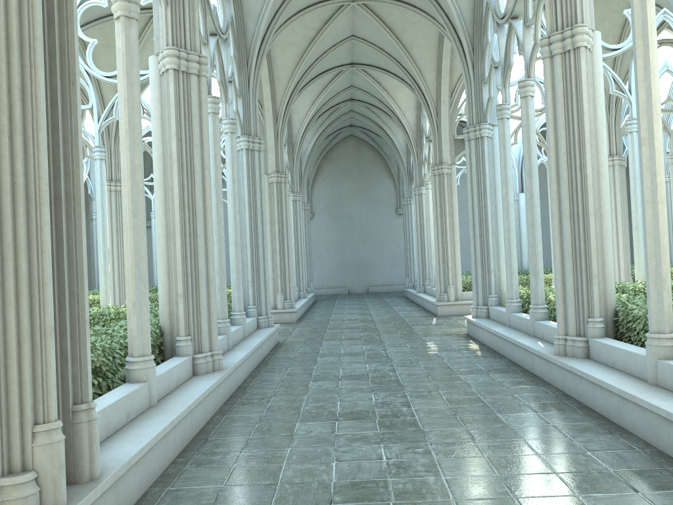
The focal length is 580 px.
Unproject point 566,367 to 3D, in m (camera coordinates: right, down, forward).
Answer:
(2.46, 1.23, 6.24)

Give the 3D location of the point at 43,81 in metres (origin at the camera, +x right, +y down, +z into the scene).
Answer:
(-1.53, -0.89, 3.05)

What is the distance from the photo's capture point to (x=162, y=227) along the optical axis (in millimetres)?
6755

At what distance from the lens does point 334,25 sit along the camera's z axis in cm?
1484

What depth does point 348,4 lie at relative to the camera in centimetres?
1393

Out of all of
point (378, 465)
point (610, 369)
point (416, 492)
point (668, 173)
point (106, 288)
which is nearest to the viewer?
point (416, 492)

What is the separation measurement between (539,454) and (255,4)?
31.0ft

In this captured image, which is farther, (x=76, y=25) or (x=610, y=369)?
(x=610, y=369)

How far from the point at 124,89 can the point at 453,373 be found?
5304mm

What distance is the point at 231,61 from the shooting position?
11168 mm

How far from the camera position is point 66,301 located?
3.33 metres

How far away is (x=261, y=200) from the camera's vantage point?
11454mm

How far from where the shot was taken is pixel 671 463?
13.7 feet

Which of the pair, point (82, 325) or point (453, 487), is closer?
point (82, 325)

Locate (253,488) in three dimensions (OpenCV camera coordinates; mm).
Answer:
(-580, 1648, 4066)

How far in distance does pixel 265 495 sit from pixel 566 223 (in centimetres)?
457

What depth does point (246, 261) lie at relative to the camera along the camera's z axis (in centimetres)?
1122

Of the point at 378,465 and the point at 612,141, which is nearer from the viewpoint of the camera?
the point at 378,465

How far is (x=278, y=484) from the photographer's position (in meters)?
4.13

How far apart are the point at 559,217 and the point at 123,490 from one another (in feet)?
17.5

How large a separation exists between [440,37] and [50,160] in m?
13.3

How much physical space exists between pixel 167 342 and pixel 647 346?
16.2ft

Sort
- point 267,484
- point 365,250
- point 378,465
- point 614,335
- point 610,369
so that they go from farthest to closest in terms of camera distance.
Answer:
point 365,250, point 614,335, point 610,369, point 378,465, point 267,484
